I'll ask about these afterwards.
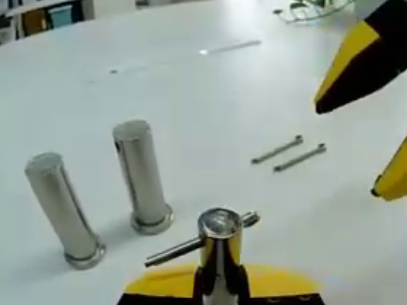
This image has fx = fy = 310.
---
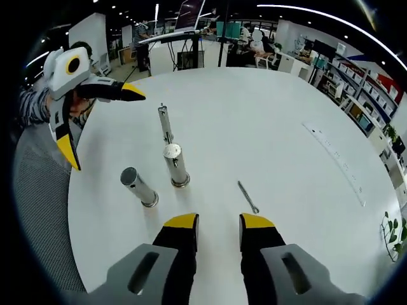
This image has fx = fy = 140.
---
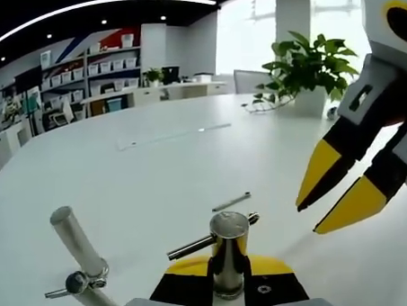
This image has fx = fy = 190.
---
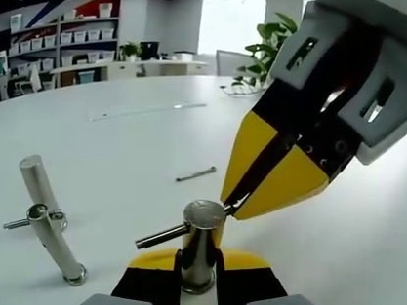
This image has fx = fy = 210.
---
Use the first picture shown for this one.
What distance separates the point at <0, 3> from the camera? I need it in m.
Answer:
3.519 m
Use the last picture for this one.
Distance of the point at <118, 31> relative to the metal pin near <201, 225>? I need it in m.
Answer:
5.395 m
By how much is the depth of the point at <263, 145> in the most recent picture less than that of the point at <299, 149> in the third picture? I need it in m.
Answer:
0.250 m
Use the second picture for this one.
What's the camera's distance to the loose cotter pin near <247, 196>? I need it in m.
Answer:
0.170 m
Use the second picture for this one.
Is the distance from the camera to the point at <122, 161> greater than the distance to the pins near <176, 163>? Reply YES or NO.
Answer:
YES
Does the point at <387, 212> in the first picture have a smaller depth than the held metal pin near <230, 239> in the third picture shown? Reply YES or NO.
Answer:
NO
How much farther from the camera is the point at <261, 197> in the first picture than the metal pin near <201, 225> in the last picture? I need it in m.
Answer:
0.107 m
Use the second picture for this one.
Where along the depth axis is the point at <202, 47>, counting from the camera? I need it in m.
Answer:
1.465 m
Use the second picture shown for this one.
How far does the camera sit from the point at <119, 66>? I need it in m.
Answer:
3.062 m
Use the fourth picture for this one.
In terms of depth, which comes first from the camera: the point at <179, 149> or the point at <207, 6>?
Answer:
the point at <179, 149>
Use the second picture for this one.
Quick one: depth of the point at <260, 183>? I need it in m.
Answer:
0.185 m
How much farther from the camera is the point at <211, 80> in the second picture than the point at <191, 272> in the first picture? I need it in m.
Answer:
0.305 m
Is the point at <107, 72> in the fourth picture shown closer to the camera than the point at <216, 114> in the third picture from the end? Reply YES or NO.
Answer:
NO
